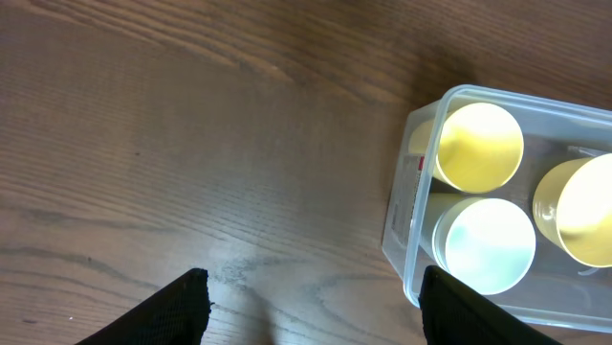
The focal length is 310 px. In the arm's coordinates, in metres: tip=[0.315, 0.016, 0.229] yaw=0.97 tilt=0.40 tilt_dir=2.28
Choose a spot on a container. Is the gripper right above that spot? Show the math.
Container: pixel (559, 297)
Going straight down, the gripper lands at: (283, 188)
Error right in the picture ≈ 0.340 m
Error up in the picture ≈ -0.135 m
Picture right, in the arm's axes = (cos(yaw), sin(yaw)) = (cos(0.97), sin(0.97)) = (0.565, 0.825)
Picture up, in the arm's axes = (-sin(yaw), cos(yaw)) = (-0.825, 0.565)
Move = error right × picture right + error up × picture up = 0.340 × (0.565, 0.825) + (-0.135) × (-0.825, 0.565) = (0.303, 0.204) m
Target = tip + move = (0.315, 0.016) + (0.303, 0.204) = (0.618, 0.220) m
Distance to move = √(0.303² + 0.204²) = 0.365 m
Lined up (within 0.02 m)? 0.365 ≥ 0.02, so no
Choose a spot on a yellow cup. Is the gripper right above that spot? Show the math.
Yellow cup: pixel (572, 197)
Going straight down, the gripper lands at: (283, 188)
Error right in the picture ≈ 0.306 m
Error up in the picture ≈ -0.006 m
Picture right, in the arm's axes = (cos(yaw), sin(yaw)) = (cos(0.97), sin(0.97)) = (0.565, 0.825)
Picture up, in the arm's axes = (-sin(yaw), cos(yaw)) = (-0.825, 0.565)
Move = error right × picture right + error up × picture up = 0.306 × (0.565, 0.825) + (-0.006) × (-0.825, 0.565) = (0.178, 0.249) m
Target = tip + move = (0.315, 0.016) + (0.178, 0.249) = (0.493, 0.265) m
Distance to move = √(0.178² + 0.249²) = 0.306 m
Lined up (within 0.02 m)? 0.306 ≥ 0.02, so no
